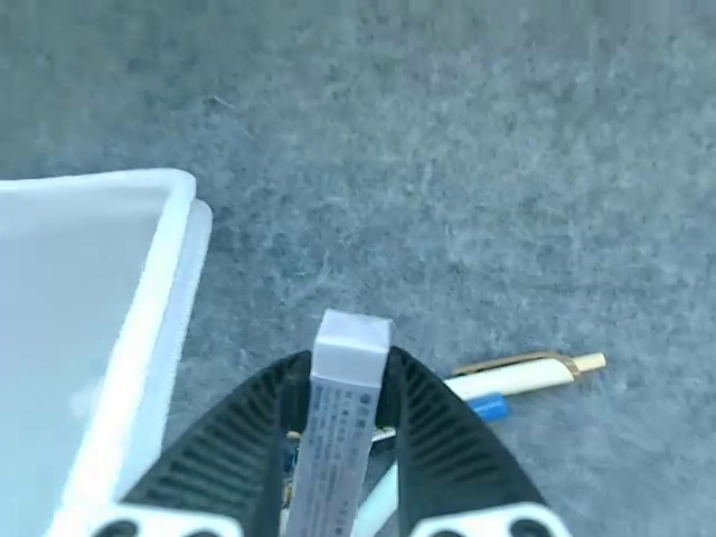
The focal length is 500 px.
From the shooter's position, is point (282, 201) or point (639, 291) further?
point (282, 201)

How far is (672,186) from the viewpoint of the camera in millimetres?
192

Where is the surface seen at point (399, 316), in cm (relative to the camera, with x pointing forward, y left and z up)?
(21.8, -1.3, -2.0)

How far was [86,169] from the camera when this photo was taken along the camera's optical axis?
0.842ft

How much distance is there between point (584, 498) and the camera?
19.9 cm

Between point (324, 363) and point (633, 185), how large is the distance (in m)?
0.15

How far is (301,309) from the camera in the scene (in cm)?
22.9

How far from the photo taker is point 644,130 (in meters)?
0.19

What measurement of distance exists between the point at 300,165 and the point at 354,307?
0.07 m

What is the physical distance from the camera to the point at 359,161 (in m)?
0.22

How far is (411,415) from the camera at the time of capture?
0.10 metres

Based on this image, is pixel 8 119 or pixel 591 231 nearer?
pixel 591 231

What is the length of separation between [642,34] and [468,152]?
78 mm

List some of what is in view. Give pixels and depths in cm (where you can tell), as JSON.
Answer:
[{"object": "cream pen", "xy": [526, 373], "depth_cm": 19.7}, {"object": "open pouch", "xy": [67, 313]}, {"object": "white eraser", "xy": [336, 436], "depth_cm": 11.7}]

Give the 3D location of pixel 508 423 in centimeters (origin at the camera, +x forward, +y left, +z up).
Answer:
(20.6, -5.7, -6.3)

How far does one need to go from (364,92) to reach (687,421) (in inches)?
7.26

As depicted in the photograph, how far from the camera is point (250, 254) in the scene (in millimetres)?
236

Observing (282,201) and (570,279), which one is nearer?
(570,279)
